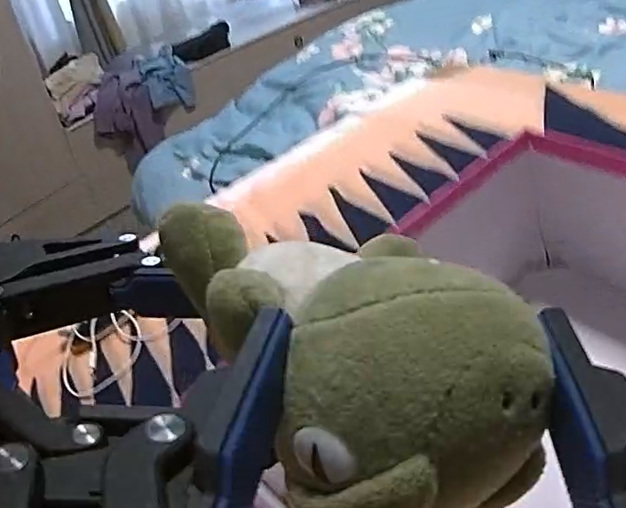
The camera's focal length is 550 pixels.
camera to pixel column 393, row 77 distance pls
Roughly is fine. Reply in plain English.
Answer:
The camera is 990mm from pixel column 393, row 77.
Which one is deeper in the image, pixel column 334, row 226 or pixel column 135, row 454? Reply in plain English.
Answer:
pixel column 334, row 226
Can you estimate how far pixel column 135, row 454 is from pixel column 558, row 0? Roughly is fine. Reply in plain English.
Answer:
It's about 1314mm.
